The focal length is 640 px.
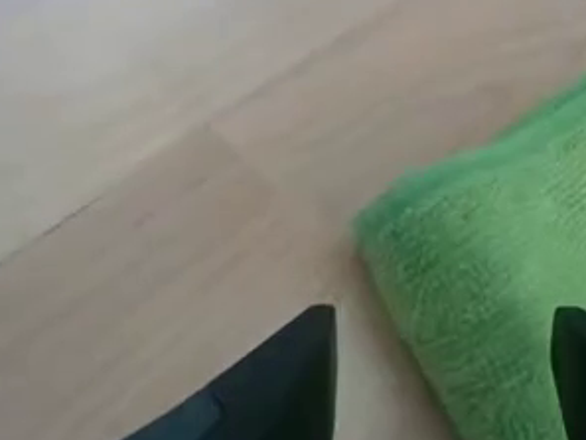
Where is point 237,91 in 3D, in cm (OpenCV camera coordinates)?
(-1.2, -2.9, 15.1)

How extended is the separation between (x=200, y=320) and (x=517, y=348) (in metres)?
0.06

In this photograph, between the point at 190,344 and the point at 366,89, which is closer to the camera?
the point at 190,344

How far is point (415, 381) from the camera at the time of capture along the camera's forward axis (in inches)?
5.07

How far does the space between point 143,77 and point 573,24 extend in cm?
12.6

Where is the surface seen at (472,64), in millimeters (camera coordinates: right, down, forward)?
(49, -42, 169)

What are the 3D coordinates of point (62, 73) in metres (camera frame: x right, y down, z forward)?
(-0.049, -0.031, 0.144)

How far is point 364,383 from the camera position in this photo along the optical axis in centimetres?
12.7

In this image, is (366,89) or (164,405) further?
(366,89)

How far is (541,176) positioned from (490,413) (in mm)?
58

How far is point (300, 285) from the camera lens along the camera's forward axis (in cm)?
13.3

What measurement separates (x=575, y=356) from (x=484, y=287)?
4.0 centimetres

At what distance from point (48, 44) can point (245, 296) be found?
0.07 metres

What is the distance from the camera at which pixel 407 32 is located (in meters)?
0.17

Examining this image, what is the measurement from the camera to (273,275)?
0.13 m

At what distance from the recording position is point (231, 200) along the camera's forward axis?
139 millimetres

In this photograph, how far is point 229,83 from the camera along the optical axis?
15.2 cm

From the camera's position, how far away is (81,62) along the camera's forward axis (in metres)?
0.15

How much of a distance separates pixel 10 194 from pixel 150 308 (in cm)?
3.5

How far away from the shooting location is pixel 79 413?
11.6 centimetres

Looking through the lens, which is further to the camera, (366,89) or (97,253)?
(366,89)
